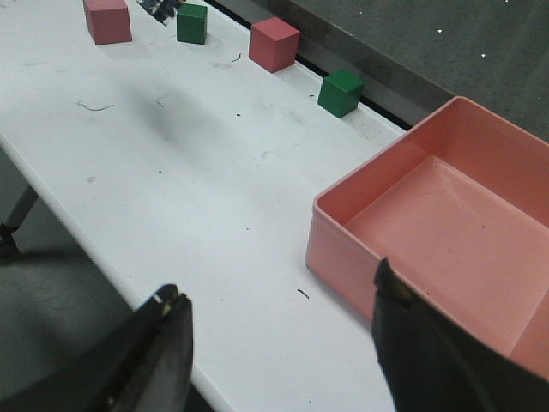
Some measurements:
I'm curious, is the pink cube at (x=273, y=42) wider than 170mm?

No.

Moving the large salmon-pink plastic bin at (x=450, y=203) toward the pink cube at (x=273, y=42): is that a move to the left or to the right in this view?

Left.

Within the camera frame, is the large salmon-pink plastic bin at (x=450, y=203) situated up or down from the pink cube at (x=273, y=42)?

Down.

